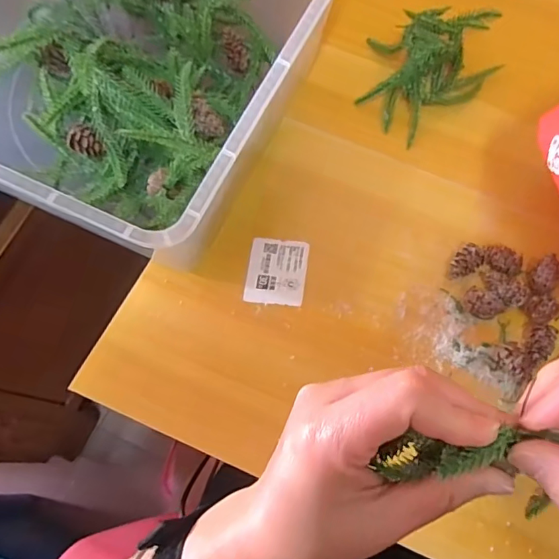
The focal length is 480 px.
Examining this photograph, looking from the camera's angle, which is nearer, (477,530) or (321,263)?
(477,530)

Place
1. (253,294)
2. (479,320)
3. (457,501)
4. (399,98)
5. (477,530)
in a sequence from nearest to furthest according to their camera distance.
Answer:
(457,501) → (477,530) → (479,320) → (253,294) → (399,98)

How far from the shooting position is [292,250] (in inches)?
16.75

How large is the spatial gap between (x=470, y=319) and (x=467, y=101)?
225mm

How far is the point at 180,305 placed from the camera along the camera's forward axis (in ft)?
1.368

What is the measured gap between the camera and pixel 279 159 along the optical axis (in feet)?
1.543

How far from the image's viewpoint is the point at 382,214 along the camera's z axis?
429mm

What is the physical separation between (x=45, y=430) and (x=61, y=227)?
0.312 meters

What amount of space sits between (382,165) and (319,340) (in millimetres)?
178

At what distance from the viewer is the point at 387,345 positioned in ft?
1.255

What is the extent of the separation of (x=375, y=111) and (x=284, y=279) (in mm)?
193

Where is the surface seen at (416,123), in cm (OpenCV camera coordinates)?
(13.3, -14.7, 44.8)

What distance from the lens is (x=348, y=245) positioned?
0.421m

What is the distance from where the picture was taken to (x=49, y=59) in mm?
451

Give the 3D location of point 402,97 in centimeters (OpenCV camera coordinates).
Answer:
(12.2, -17.4, 45.9)

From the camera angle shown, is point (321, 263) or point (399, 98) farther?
point (399, 98)

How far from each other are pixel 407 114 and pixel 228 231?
202 millimetres

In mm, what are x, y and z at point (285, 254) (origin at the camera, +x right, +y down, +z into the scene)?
(10, -21, 425)

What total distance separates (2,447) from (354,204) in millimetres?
591

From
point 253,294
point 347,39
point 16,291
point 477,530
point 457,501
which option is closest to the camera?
point 457,501

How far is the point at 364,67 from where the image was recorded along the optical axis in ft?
1.606

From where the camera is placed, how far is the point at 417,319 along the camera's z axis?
0.385 metres
